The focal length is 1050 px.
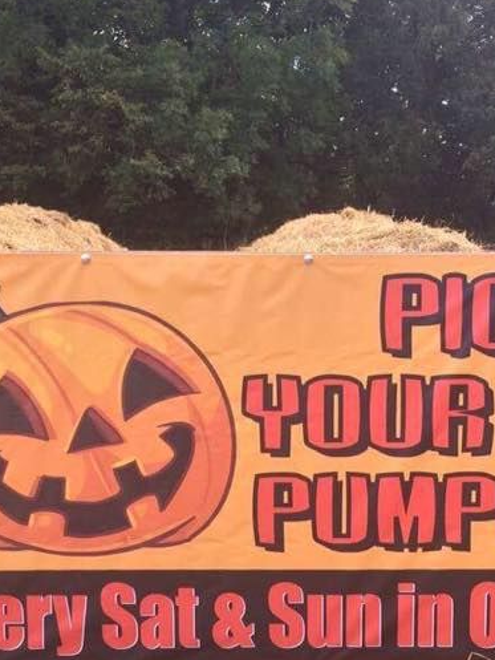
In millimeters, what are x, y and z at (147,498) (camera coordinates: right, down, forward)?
(-326, 553, 3432)

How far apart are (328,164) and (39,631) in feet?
98.3

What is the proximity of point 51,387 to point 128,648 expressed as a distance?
905mm

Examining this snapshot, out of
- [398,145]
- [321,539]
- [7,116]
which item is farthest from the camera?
[398,145]

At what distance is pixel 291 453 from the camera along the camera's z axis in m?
3.41

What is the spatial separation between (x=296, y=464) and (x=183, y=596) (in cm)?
58

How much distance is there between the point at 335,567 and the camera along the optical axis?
3.39 meters

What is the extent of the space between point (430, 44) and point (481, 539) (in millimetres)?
30449

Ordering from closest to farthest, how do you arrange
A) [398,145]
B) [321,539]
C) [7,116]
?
[321,539] → [7,116] → [398,145]

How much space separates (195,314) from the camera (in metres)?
3.43

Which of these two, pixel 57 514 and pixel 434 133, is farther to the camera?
pixel 434 133

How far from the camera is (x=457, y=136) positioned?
3317 centimetres

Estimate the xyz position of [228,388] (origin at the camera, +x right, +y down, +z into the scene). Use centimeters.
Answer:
(-6, 19, 342)

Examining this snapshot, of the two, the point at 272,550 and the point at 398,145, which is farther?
the point at 398,145

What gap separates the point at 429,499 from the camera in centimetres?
336

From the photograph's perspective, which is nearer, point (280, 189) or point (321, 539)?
point (321, 539)

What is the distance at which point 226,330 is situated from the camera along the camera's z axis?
3426 mm

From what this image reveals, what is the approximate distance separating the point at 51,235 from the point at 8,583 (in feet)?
46.8

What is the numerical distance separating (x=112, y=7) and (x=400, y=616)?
85.7 feet

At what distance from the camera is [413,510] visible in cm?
336

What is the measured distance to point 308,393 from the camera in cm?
340

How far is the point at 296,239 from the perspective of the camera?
16094 millimetres

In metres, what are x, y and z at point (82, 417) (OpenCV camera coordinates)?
(-0.53, 0.29, 3.43)
